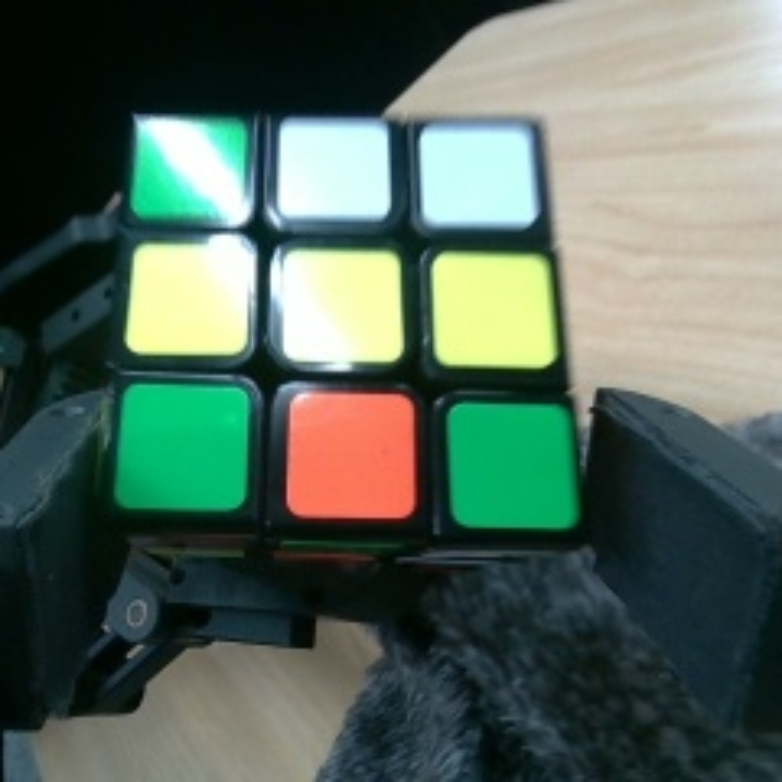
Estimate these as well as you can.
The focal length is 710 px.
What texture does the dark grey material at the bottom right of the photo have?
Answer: Soft and furry
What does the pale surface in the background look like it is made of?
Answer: Light wood with visible grain
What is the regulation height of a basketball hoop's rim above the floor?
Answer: 10 feet (about 3.05 metres)
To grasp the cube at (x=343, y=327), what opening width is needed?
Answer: 15 mm wide.
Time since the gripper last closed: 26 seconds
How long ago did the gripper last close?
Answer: The gripper last closed 26 seconds ago.
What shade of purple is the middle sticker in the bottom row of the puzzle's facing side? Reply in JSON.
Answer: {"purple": false, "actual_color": "orange-red"}
